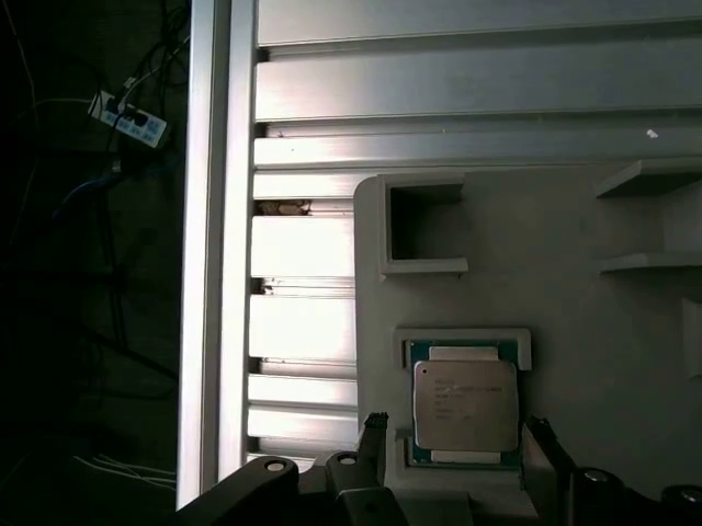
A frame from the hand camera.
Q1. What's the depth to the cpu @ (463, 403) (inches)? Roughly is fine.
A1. Looks like 7 inches.

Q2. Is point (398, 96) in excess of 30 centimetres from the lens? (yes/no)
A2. no

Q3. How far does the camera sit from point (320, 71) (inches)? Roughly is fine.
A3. Approximately 8 inches.

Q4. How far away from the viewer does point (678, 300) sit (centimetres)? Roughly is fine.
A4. Around 18 centimetres.

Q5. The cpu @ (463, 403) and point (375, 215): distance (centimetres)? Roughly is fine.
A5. Roughly 9 centimetres in a straight line.

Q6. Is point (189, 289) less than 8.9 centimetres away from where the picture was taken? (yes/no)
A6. no

